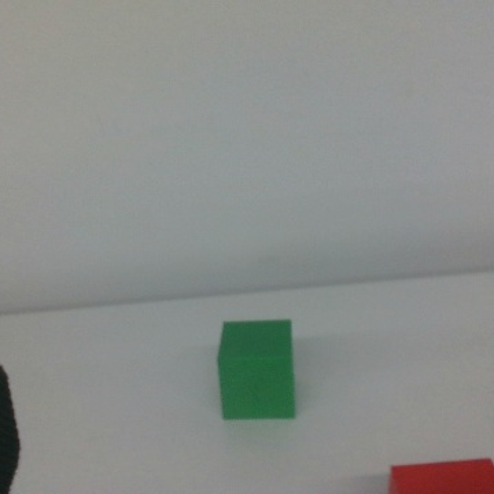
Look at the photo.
<question>Give me the fingertip distance to the green cube. Use millimeters. Return JSON.</question>
<answer>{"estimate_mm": 291}</answer>
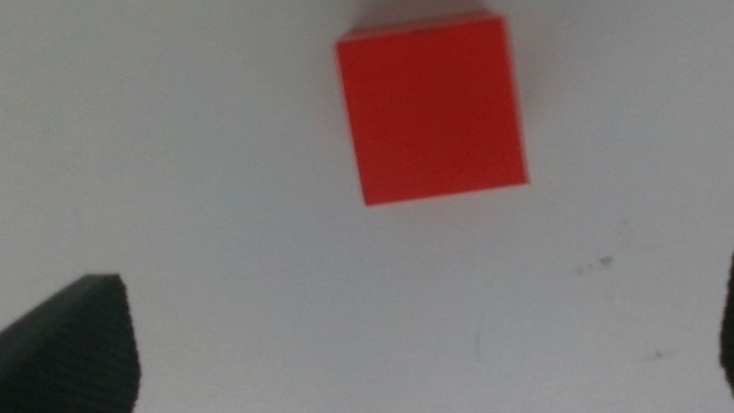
<question>Give me the fingertip distance to the red cube. Use millimeters. Return JSON.</question>
<answer>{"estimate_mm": 100}</answer>
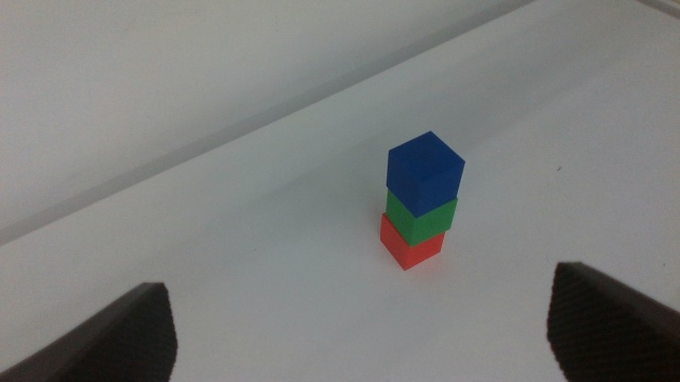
<question>Give me the fingertip distance to the blue cube located at column 426, row 165. Use millimeters. Return JSON.</question>
<answer>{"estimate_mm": 314}</answer>
